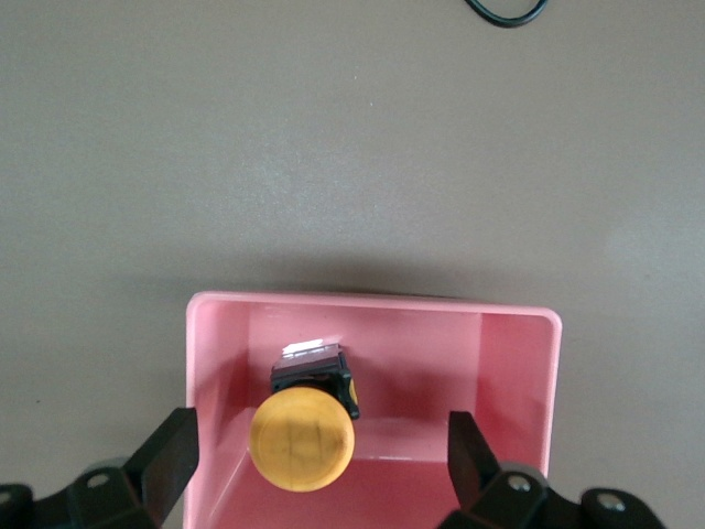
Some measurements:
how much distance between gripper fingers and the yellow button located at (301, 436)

roughly 15 millimeters

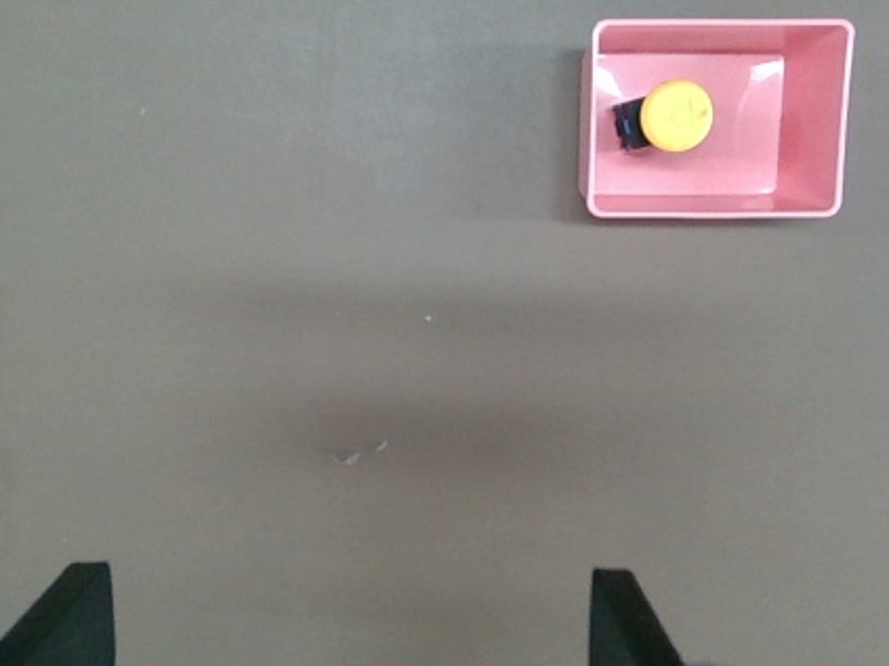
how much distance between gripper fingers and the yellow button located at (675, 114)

roughly 352 millimeters

